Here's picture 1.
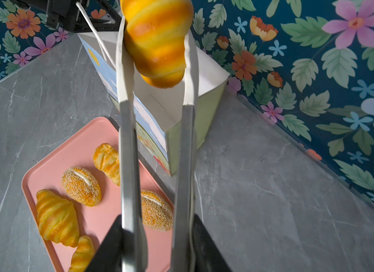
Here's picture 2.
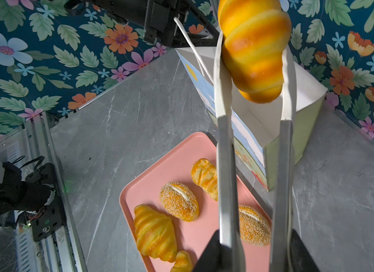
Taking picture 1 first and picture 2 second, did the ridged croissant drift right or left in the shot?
right
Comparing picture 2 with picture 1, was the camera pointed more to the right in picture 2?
no
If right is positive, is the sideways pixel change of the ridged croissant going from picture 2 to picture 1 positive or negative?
negative
